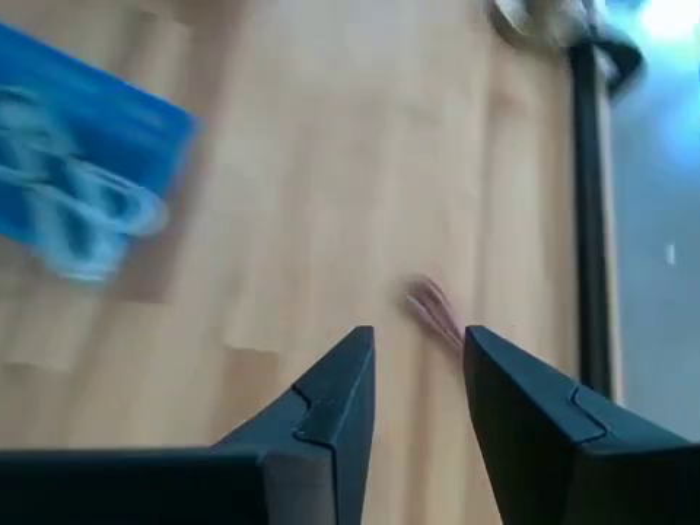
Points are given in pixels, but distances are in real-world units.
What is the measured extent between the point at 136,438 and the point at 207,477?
11.82 inches

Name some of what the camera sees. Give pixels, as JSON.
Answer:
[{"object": "cable", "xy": [433, 309]}]

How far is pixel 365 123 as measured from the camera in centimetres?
40.6

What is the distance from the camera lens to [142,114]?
0.318 metres

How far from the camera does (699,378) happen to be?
152.3 centimetres

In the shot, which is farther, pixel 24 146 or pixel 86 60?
pixel 86 60

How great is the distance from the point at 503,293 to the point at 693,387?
5.163ft

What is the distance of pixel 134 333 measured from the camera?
313mm

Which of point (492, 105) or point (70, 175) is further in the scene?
point (492, 105)

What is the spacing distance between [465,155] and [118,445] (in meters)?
0.345

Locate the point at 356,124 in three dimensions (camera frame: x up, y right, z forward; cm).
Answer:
(11.7, 0.6, 40.4)

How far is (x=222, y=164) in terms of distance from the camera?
364 mm

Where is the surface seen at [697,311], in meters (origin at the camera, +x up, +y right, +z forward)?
(-0.177, 1.257, 1.611)

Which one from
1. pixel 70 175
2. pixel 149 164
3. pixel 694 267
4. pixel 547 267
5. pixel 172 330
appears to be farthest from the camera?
pixel 694 267

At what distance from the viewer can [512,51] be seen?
0.475 metres

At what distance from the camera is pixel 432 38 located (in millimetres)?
455

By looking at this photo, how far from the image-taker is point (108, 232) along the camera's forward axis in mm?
264

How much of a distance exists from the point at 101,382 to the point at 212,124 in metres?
0.201
